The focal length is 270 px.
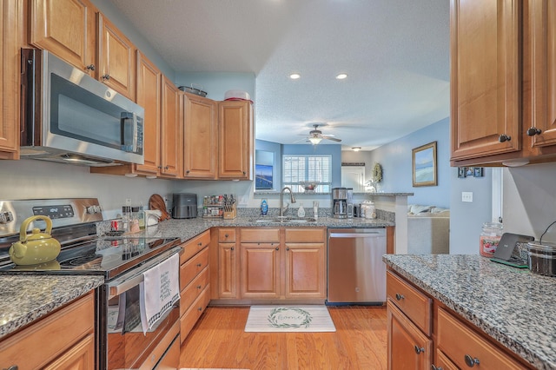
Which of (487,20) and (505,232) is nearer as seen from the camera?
(487,20)

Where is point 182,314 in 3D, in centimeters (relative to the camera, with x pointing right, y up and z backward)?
(-69, -93, -195)

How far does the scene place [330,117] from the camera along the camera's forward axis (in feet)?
17.0

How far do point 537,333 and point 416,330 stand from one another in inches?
19.4

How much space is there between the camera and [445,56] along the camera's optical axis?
2.76m

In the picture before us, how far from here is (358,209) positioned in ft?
10.4

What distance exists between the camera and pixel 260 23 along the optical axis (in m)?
2.26

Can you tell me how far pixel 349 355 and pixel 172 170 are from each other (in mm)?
2121

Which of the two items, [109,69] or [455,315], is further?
[109,69]

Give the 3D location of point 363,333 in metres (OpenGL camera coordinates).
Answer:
(0.71, -1.23, -2.26)

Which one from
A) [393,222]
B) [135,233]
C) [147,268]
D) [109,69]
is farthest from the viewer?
[393,222]

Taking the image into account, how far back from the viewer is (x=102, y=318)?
1039 millimetres

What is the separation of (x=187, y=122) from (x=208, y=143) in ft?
0.99

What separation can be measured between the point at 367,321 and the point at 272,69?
278 centimetres

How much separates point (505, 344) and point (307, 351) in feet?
5.41

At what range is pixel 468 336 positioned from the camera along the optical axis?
79 cm

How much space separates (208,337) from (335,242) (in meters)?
1.40

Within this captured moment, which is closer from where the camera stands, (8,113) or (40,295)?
(40,295)

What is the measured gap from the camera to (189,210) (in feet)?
10.0

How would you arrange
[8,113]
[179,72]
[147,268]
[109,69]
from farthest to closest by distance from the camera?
[179,72] > [109,69] > [147,268] > [8,113]

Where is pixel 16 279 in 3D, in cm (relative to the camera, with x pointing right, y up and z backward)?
(-95, -34, -99)

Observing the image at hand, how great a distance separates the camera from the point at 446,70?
10.1ft

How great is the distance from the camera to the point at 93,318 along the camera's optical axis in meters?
1.00
